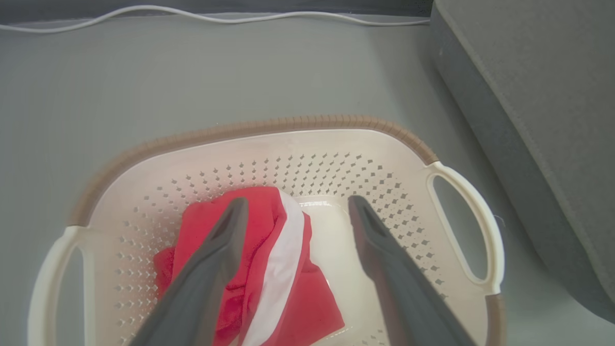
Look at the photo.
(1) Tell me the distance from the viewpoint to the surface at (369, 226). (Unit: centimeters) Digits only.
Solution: 9
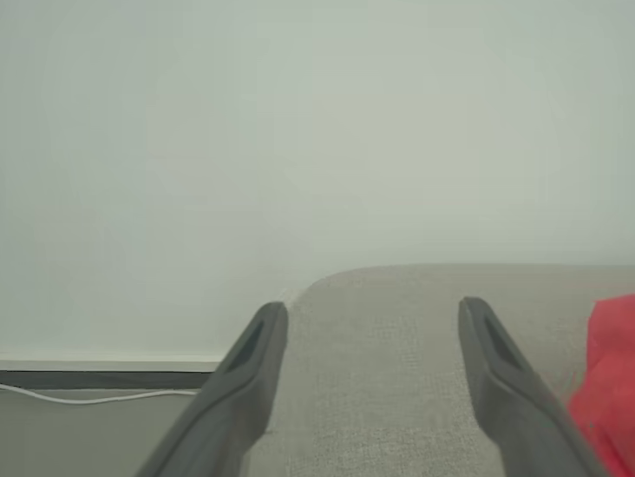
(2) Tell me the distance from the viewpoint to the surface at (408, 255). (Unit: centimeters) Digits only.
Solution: 60
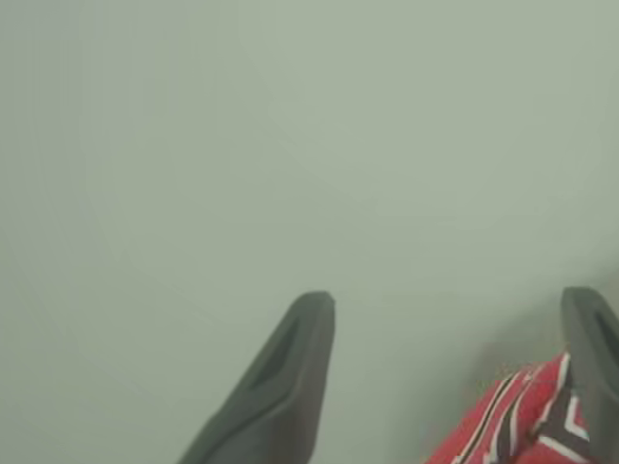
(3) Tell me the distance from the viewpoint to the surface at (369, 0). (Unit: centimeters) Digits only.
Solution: 58
